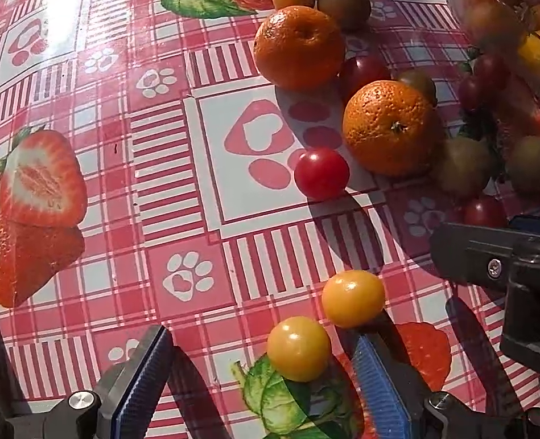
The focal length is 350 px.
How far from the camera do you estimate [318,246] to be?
13.2cm

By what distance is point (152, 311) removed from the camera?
123 mm

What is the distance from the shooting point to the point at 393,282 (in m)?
0.128

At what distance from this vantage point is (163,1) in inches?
6.81

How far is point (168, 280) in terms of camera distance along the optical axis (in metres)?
0.127

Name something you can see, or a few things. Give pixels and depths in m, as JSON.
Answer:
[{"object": "yellow cherry tomato", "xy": [297, 348], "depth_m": 0.105}]

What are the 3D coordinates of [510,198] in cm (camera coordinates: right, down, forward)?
(11.5, -1.2, 14.0)

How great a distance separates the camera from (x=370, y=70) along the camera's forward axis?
0.134m

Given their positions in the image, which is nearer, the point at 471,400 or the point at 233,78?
the point at 471,400

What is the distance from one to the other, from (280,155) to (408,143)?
52mm

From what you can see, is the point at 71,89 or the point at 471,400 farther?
the point at 71,89

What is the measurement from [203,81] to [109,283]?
0.324 feet

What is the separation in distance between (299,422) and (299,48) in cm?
14.1

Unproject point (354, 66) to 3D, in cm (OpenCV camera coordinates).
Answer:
(3.6, -6.5, 13.6)

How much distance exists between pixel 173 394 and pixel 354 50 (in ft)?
0.579

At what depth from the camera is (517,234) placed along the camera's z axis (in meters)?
0.080

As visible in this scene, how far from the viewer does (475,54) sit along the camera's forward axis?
16.7 centimetres

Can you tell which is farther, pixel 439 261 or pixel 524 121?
pixel 524 121
